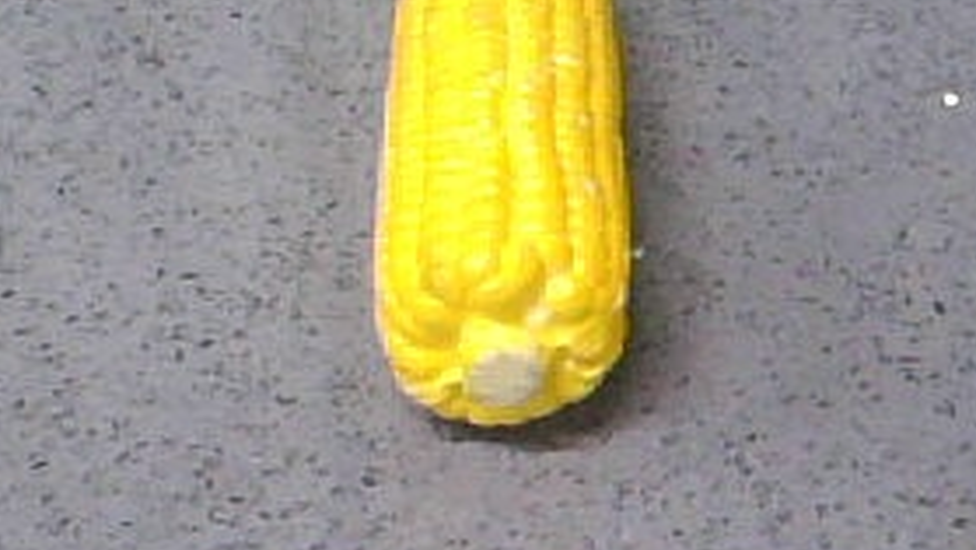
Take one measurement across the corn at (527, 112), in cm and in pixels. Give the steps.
Actual size ≈ 4.4 cm
Opposite edges: (390, 112), (620, 112)
Apparent size = 620 - 390 = 230 px
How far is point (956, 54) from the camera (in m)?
0.400
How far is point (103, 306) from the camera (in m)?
0.347
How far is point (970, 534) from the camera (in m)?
0.315
